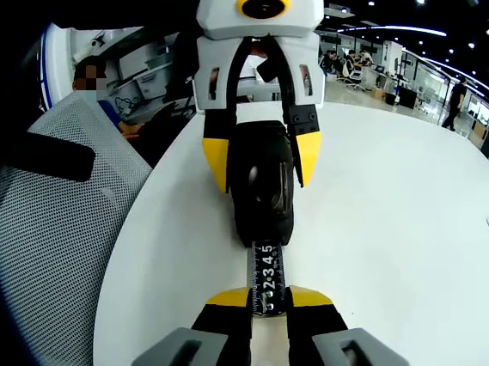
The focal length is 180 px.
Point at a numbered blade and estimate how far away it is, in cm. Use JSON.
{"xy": [268, 271], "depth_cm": 12.3}
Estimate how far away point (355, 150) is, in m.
0.26
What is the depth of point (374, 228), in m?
0.16
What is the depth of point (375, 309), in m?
0.11
